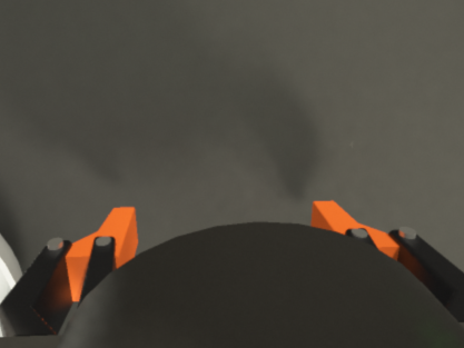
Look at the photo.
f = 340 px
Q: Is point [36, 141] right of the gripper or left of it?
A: Left.
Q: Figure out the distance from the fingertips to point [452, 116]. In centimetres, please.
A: Around 10.0 centimeters.
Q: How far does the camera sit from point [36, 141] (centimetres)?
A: Around 15.7 centimeters.
